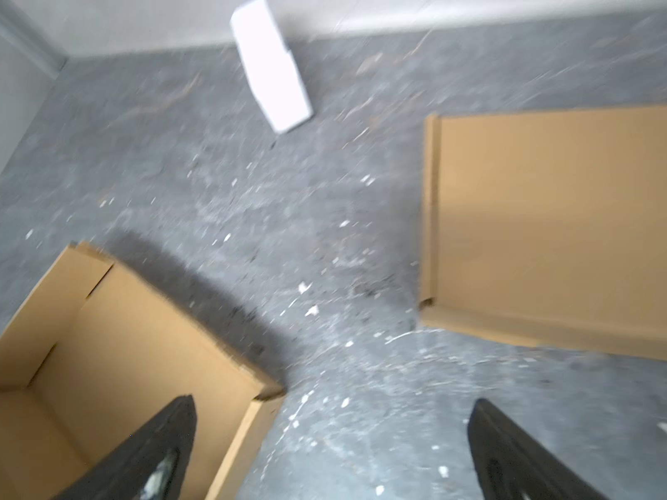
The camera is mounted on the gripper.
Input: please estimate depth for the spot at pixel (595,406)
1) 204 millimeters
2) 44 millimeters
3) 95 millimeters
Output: 1
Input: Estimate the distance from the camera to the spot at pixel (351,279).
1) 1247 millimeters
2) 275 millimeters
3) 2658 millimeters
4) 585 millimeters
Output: 2
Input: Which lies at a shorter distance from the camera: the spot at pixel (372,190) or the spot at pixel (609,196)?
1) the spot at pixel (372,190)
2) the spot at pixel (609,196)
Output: 2
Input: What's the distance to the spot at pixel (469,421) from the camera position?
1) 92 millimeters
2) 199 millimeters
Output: 1
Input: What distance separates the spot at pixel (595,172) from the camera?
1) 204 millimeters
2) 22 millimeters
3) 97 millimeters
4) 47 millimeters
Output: 1
